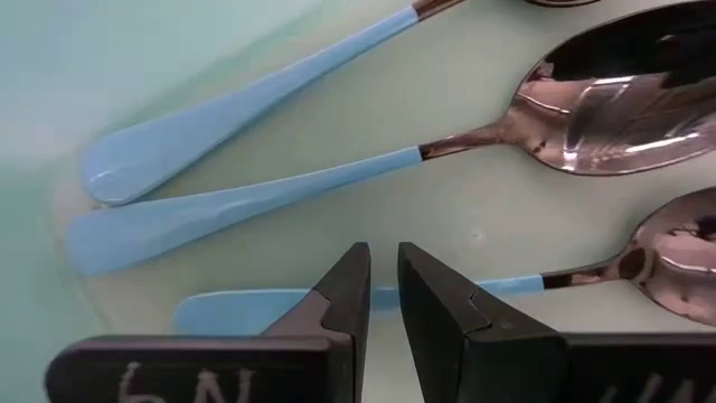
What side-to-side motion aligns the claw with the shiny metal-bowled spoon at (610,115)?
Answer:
right 6.2 cm
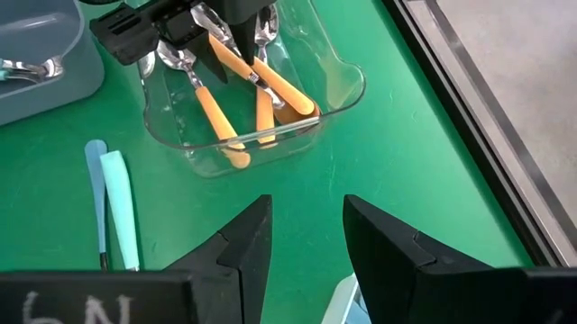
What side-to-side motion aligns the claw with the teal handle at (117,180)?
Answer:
left 16.7 cm
